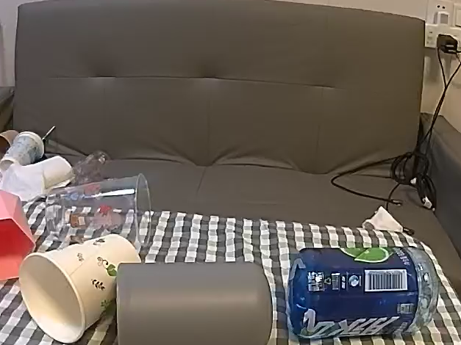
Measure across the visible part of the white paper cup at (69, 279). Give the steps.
True size ~ 9.3 cm
Endpoints: (33, 318), (112, 235)
Apparent size = sqrt((112 - 33)**2 + (318 - 235)**2) = 115 px
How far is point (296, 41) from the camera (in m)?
1.102
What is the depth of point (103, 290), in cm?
32.4
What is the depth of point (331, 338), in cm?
33.3
